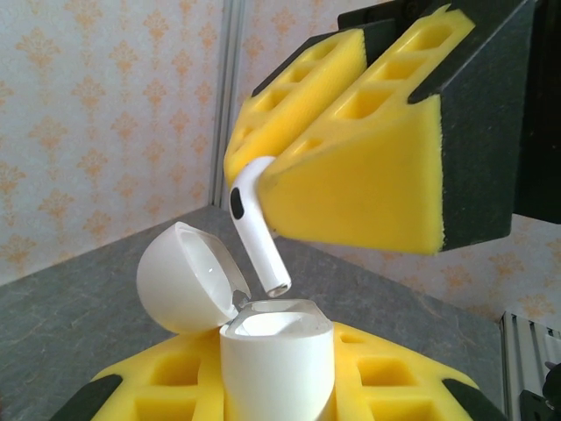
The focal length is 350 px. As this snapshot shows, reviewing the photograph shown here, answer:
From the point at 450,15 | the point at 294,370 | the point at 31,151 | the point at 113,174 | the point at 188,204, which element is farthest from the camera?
the point at 188,204

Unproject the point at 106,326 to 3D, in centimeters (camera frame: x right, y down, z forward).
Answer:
(-24.3, 16.5, 48.9)

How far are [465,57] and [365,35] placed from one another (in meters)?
0.047

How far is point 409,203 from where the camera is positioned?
69 millimetres

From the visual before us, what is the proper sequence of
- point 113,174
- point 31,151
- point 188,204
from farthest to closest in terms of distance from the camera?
point 188,204 → point 113,174 → point 31,151

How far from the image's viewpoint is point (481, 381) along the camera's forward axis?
1.642 feet

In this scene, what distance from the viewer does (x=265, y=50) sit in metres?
0.785

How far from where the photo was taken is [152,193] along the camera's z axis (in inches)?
30.64

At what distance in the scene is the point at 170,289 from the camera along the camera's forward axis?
73 mm

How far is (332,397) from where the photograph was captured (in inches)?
2.47

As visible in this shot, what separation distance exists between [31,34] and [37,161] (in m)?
0.186

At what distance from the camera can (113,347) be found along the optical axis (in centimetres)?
45.8

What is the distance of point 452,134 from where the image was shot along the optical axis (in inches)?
2.58

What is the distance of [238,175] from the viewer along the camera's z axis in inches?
3.26

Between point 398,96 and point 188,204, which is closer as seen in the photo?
point 398,96

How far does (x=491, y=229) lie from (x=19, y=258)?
688 mm

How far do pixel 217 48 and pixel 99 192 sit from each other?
42.5 centimetres

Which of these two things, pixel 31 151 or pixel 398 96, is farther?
pixel 31 151

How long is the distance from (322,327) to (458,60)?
5.7 cm

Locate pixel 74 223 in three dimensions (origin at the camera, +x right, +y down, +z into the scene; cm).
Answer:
(-37.6, 2.2, 63.6)

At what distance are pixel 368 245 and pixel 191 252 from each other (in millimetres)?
38

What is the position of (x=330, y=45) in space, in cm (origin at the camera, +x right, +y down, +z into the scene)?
(1.7, -5.1, 10.6)

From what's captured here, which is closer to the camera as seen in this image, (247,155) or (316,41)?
(247,155)
